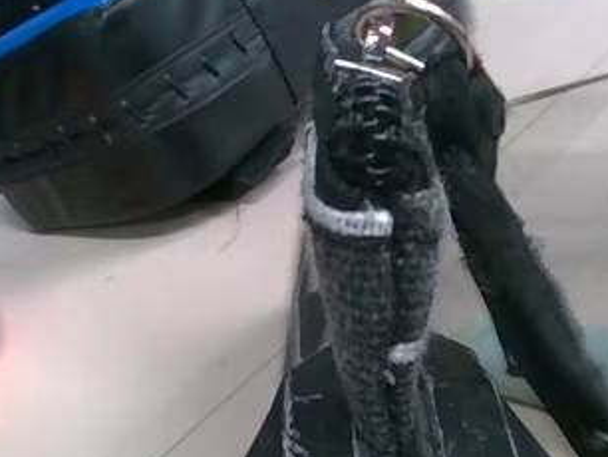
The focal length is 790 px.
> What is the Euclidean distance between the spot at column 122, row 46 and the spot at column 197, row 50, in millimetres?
They're about 38 mm apart.
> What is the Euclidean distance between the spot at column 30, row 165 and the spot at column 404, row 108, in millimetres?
They're about 418 mm apart.
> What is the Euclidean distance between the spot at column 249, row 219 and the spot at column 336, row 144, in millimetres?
They're about 346 mm apart.
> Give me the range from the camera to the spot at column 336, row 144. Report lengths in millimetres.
Roughly 66 mm.
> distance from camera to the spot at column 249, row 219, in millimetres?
Close to 410 mm.
